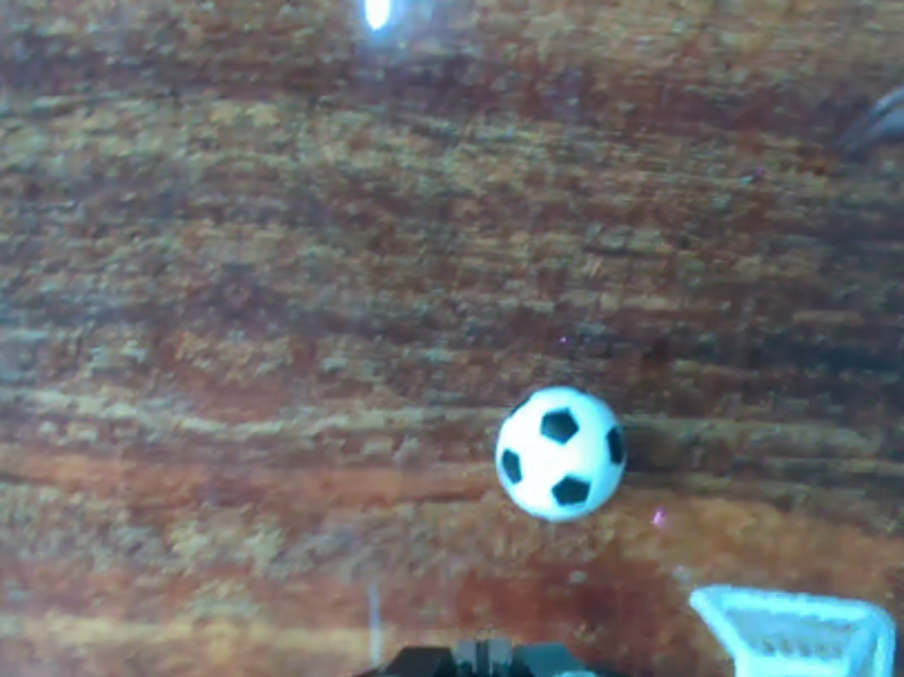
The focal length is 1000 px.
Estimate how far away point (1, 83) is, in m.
0.290
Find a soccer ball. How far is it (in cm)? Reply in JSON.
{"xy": [562, 455], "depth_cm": 26.9}
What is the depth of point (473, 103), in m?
0.293
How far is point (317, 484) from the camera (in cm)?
29.7
